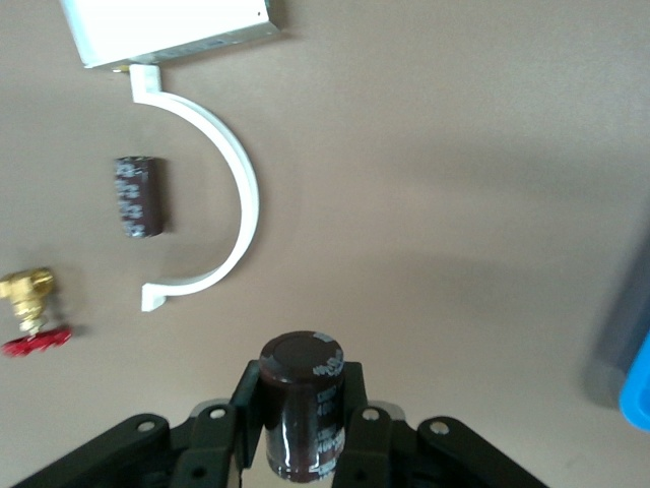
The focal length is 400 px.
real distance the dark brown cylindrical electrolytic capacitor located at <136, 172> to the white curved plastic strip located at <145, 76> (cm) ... 6.9
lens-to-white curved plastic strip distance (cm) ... 28.0
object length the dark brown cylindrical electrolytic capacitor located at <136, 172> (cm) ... 6.2
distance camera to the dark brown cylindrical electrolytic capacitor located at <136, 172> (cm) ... 29.7
